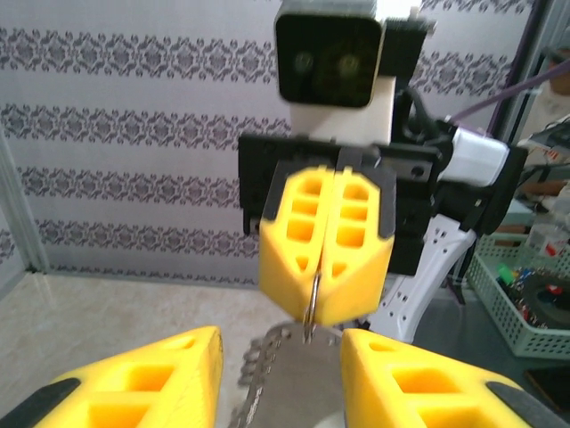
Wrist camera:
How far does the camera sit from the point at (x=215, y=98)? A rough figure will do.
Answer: 67cm.
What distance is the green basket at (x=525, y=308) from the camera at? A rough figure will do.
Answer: 70cm.
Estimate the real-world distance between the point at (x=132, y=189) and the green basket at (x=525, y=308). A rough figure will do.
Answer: 86cm.
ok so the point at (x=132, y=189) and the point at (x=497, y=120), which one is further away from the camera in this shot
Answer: The point at (x=132, y=189).
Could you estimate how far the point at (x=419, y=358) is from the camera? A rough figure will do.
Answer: 7cm.
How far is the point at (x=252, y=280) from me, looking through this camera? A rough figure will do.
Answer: 89cm.
